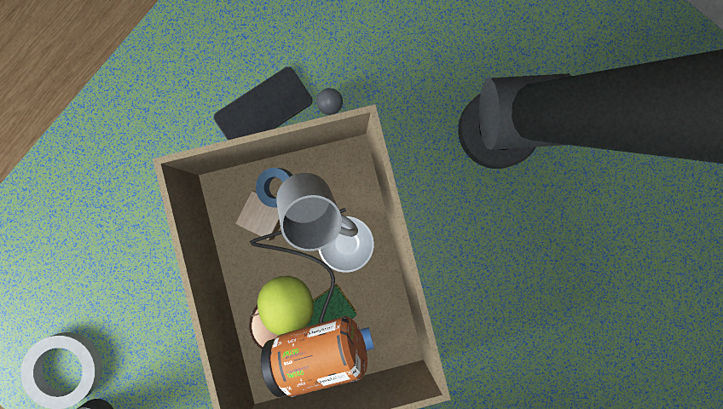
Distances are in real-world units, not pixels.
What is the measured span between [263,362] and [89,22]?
4.986 feet

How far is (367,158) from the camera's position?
832 millimetres

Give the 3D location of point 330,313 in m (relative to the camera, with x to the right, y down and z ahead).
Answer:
(-0.049, 0.171, 0.788)

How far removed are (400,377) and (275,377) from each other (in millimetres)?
217

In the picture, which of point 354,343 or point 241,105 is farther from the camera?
point 241,105

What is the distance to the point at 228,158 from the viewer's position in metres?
0.745

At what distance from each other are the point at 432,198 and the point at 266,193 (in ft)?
0.898

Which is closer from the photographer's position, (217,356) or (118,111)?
(217,356)

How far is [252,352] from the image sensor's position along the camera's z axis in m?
0.817

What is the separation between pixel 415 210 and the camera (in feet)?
2.738

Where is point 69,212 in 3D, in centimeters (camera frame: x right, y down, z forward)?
(-47.5, 1.3, 81.9)

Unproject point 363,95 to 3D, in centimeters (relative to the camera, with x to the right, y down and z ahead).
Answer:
(0.4, -18.1, 83.8)

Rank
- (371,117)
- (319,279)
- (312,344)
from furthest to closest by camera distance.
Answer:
1. (319,279)
2. (371,117)
3. (312,344)

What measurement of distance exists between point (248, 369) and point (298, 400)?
0.100 m

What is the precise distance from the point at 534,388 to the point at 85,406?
2.332 ft

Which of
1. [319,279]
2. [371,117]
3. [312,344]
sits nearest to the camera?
[312,344]

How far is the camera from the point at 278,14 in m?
0.839

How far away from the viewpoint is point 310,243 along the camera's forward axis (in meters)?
0.678

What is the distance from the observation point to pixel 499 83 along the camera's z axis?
661mm

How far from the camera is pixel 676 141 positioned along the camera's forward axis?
34.3 centimetres

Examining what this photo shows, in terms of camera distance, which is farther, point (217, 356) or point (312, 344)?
point (217, 356)

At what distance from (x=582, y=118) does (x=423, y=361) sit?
0.496 m

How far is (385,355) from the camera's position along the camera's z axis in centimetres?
82.2
